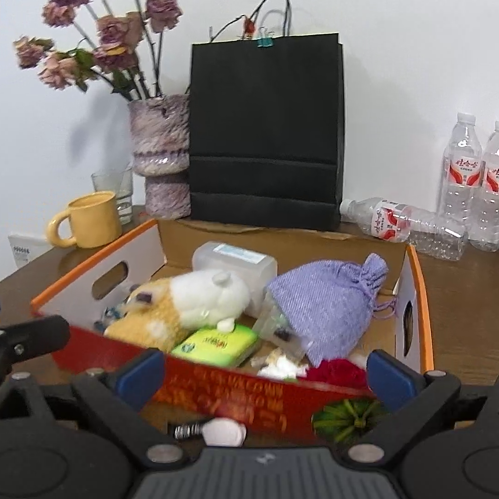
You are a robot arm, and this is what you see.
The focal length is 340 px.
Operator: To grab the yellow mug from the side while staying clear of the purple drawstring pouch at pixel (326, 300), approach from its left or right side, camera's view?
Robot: Left
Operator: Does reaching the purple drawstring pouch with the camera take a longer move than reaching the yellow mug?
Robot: No
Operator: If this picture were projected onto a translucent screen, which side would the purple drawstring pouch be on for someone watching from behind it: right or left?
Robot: Left
